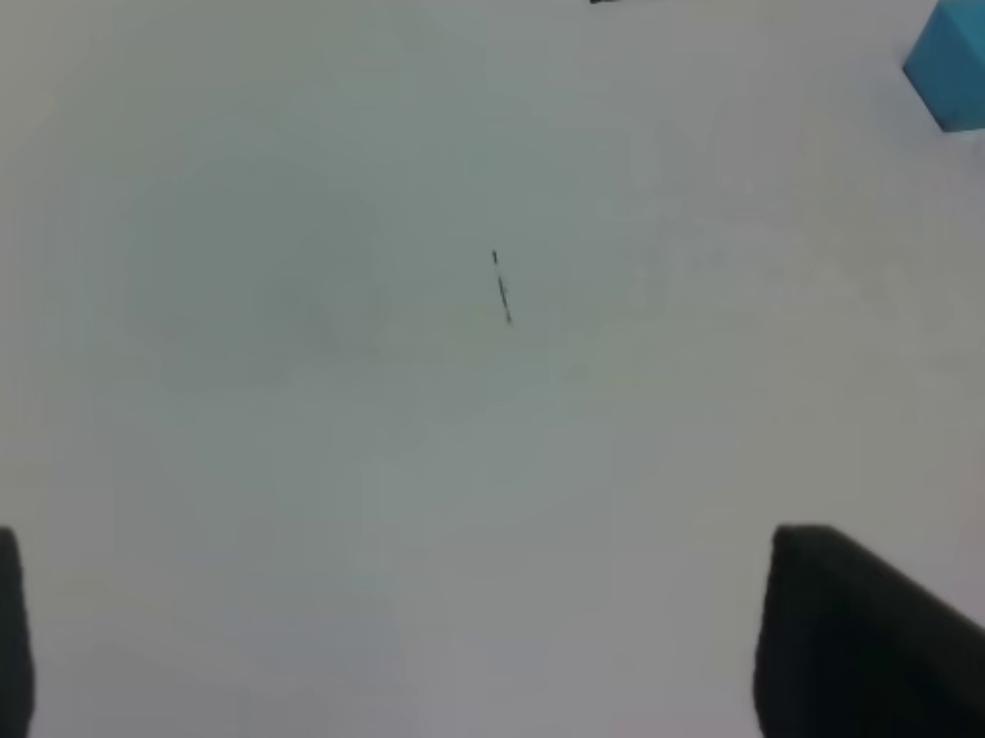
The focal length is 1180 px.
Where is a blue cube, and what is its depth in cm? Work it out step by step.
Pixel: (943, 67)
Endpoints: (945, 0), (945, 129)
Size in pixels = 129 − 0 = 129 px
True size ≈ 5.2 cm
Depth = focal length × true size ÷ size in pixels = 1180 × 5.2 ÷ 129 = 47.6 cm
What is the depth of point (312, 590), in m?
0.37
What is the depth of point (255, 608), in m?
0.36
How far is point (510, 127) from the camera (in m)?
0.49
